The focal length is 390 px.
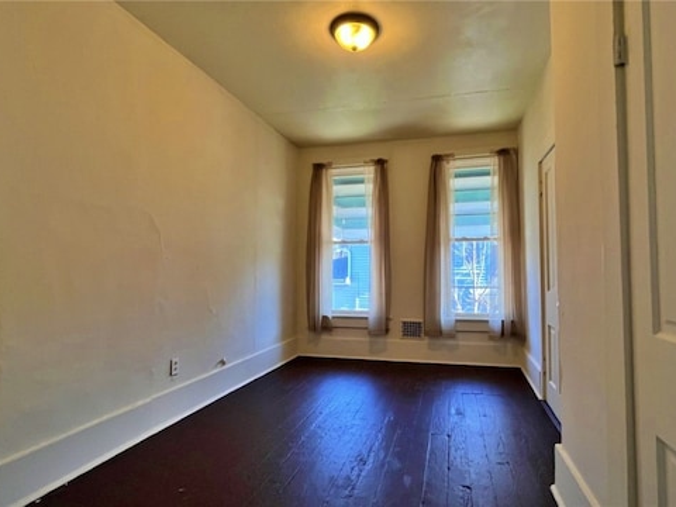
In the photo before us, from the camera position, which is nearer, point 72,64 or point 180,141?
point 72,64

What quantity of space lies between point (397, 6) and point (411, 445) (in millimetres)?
2688

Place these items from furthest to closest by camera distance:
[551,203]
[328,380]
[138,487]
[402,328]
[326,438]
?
[402,328] → [328,380] → [551,203] → [326,438] → [138,487]

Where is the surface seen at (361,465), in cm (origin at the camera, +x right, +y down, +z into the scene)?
(14, 118, 220)

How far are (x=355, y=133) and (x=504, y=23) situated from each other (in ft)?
7.45

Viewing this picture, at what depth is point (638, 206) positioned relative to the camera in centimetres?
95

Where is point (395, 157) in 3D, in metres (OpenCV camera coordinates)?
(0.71, -1.18, 4.79)

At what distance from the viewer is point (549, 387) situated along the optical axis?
3015mm

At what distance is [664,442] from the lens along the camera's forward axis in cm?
85

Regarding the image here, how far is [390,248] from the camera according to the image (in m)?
4.73

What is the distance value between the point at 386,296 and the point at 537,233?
185 centimetres

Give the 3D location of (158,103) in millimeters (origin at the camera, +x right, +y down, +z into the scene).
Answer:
(-1242, -1047, 2842)

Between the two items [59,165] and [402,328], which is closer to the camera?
[59,165]

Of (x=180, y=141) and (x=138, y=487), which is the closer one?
(x=138, y=487)

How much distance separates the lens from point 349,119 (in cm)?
416

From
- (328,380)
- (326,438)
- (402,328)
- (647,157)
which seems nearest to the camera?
(647,157)

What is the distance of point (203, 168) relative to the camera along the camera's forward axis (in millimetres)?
3325

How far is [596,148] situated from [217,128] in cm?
303

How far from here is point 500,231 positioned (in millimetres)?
4301

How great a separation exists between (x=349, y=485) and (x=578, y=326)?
4.41 ft

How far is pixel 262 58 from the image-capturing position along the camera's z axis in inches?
119

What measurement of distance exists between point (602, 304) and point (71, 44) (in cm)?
280

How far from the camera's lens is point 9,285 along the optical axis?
6.34ft
